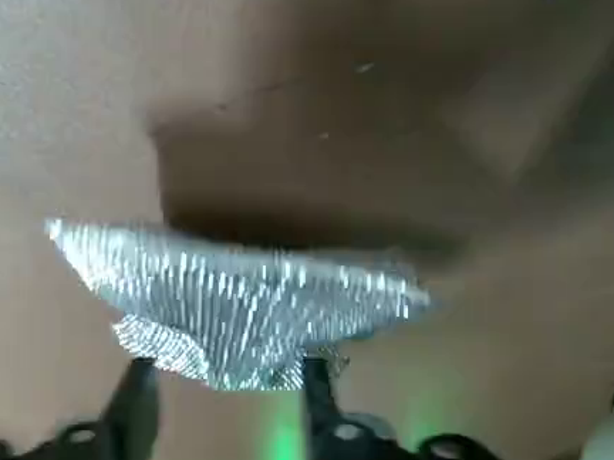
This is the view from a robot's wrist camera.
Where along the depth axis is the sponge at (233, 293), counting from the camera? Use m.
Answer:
0.117
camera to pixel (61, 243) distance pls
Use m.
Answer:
0.112
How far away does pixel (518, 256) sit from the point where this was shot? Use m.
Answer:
0.168
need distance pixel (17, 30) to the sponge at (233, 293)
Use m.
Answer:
0.071
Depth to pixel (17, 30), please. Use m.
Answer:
0.106
